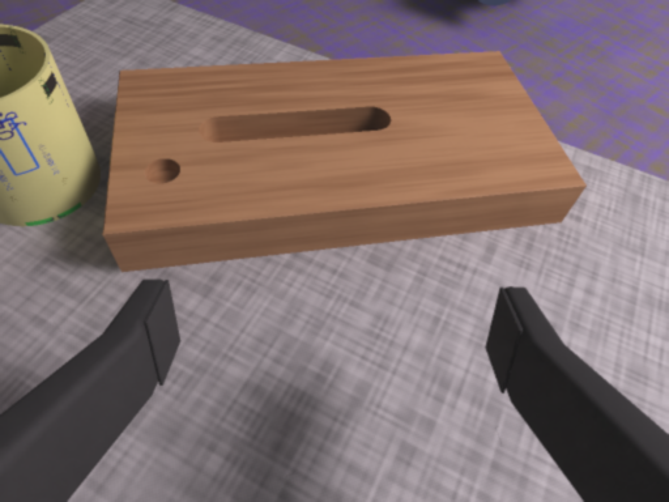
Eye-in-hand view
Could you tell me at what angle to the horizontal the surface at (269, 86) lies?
0°
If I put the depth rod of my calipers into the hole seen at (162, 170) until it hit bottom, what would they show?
6 mm
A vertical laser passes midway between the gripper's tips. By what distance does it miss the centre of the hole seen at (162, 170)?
90 mm
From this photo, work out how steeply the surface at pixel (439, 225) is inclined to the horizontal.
90°
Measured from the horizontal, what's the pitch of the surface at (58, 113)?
90°
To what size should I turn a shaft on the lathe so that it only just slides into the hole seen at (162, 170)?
12 mm
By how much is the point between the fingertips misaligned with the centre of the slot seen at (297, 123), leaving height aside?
98 mm
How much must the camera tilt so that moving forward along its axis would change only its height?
36°
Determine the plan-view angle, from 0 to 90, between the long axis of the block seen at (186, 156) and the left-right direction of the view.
11°
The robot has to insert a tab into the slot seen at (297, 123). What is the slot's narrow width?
15 mm
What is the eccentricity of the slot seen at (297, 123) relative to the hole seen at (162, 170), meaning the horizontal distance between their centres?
55 mm
